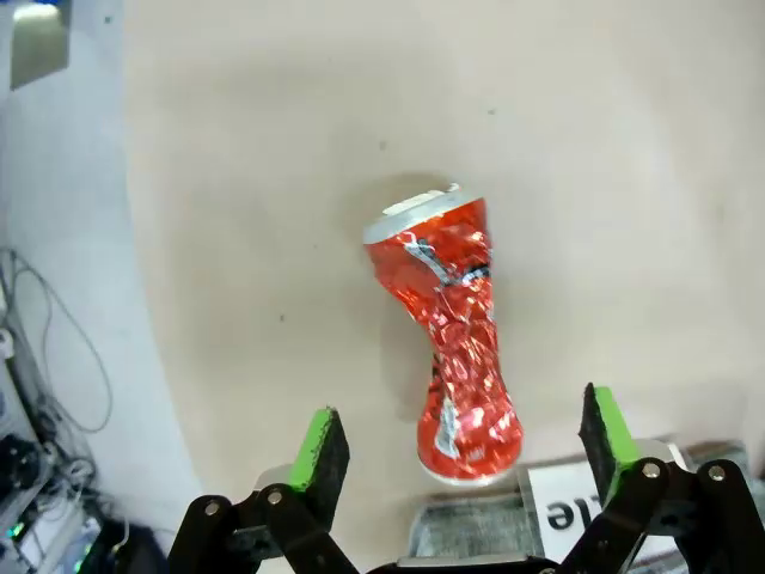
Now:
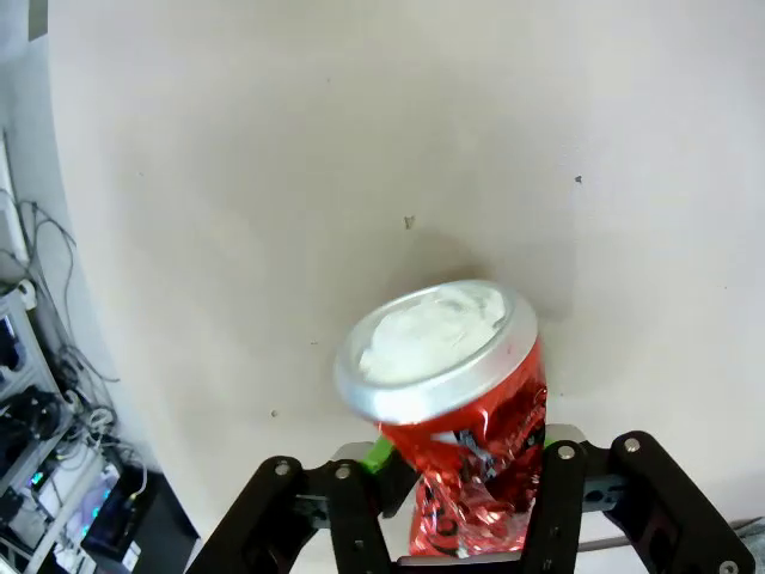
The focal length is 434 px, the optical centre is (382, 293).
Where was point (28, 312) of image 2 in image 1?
[6, 361]
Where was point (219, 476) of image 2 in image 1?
[229, 402]
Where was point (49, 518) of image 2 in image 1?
[31, 569]
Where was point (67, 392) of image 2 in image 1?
[46, 444]
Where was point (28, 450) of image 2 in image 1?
[8, 499]
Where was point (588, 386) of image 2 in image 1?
[528, 270]
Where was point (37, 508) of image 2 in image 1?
[19, 559]
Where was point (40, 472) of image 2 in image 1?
[20, 523]
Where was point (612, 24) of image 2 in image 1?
[503, 14]
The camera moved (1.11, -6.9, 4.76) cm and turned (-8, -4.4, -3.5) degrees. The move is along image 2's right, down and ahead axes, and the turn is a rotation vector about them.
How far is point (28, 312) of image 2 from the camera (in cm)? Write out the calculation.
Match in image 1: (6, 361)
Lens distortion: too large to triangulate
Depth by eye ≈ 122.6 cm
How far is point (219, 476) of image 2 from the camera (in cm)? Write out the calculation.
Match in image 1: (229, 402)
Lens distortion: too large to triangulate
Depth by eye ≈ 19.6 cm
